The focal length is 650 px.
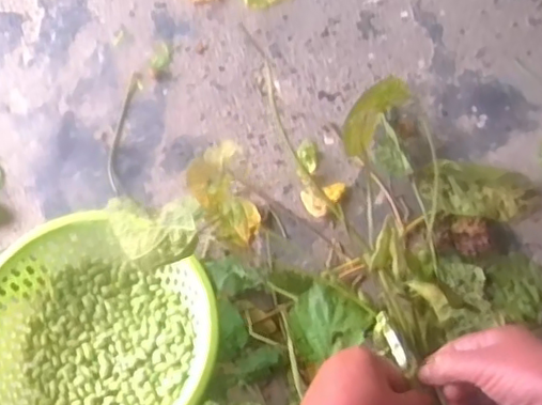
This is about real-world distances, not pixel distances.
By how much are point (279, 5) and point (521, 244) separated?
0.505m

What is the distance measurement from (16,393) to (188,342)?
0.668 feet

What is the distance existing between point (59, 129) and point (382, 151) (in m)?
0.464

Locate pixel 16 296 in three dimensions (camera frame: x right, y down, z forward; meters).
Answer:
(-0.305, 0.112, 0.781)

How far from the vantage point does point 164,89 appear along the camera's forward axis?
3.138 feet

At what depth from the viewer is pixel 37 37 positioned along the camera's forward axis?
1.013 m

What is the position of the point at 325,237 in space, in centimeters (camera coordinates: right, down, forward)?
(7.0, 4.4, 84.8)

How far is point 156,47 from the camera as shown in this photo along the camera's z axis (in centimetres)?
99.0

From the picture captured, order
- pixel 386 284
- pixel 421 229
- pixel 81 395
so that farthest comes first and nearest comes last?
1. pixel 421 229
2. pixel 81 395
3. pixel 386 284

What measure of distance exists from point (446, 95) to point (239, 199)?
1.114 ft

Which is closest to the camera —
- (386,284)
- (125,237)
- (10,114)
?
(386,284)

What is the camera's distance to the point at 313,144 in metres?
0.899

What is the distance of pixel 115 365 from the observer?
76.8cm

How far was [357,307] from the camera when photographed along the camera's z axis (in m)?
0.565

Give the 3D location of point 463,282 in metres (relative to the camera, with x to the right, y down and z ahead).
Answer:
(0.234, 0.096, 0.813)

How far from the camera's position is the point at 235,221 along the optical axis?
85.7 cm

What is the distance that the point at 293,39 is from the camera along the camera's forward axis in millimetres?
993

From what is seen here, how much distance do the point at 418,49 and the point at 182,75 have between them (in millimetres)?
356

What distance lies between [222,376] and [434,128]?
0.444m

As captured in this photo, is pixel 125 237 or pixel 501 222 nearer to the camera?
pixel 125 237

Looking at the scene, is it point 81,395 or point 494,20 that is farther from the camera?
point 494,20

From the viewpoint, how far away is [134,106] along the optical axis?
37.30 inches

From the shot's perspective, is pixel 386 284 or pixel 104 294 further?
pixel 104 294
